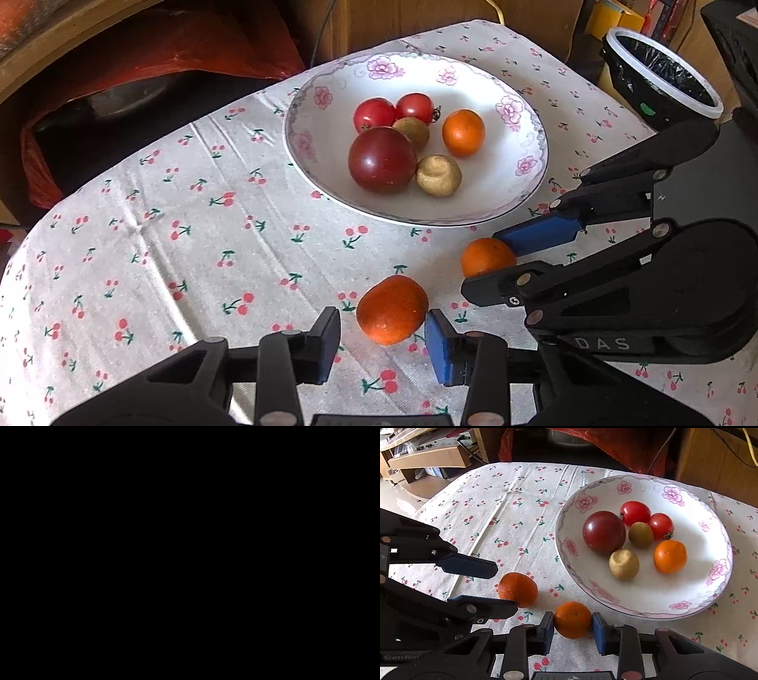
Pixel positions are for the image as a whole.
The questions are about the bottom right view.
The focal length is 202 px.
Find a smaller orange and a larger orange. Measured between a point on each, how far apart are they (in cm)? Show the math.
Smaller orange: at (572, 622), depth ≈ 13.4 cm
Larger orange: at (518, 590), depth ≈ 16.2 cm
Gap across the image ≈ 4.9 cm
Depth gap = 16.2 - 13.4 = 2.8 cm
Straight-line distance = √(gap across the image² + depth gap²) = √(4.9² + 2.8²) = 5.6 cm
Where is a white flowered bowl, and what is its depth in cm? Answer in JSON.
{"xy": [706, 571], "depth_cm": 16.9}
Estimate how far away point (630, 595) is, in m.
0.171
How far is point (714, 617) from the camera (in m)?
0.157
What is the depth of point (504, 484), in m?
0.290
